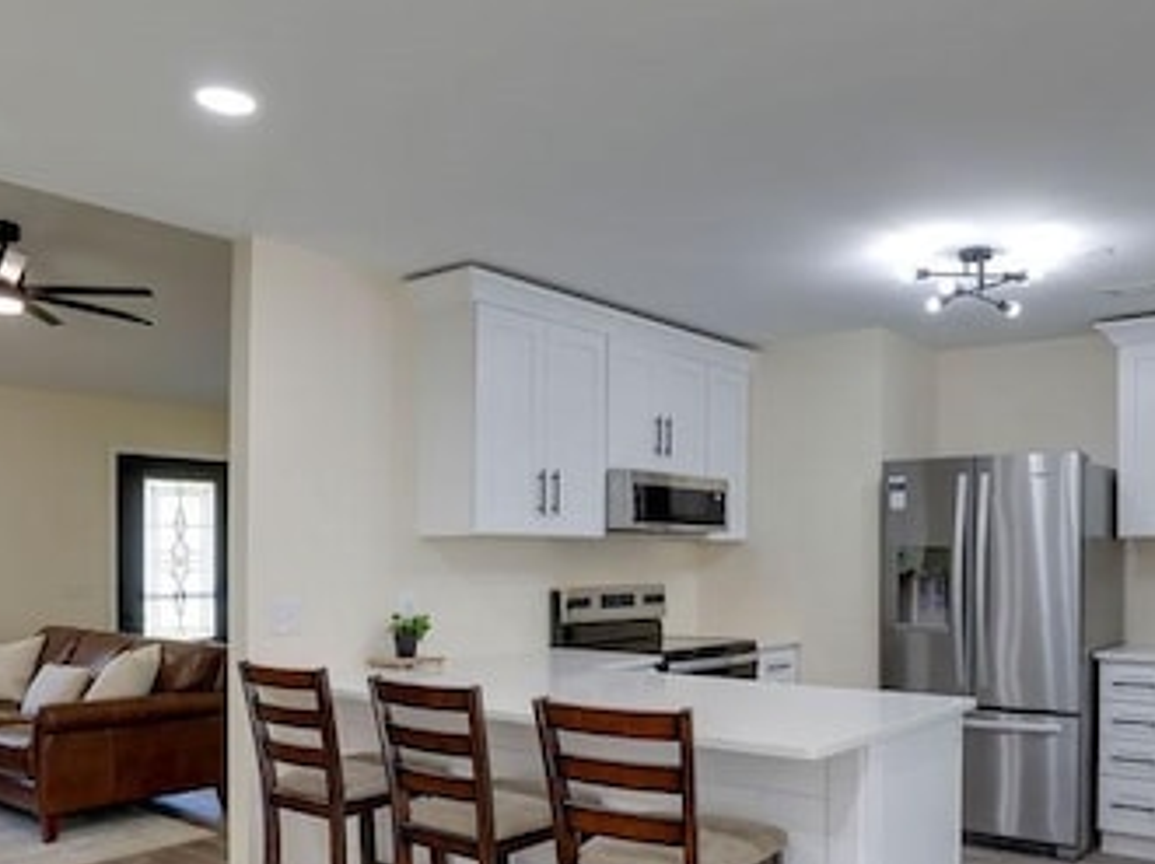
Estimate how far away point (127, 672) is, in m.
5.410
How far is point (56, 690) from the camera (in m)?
5.586
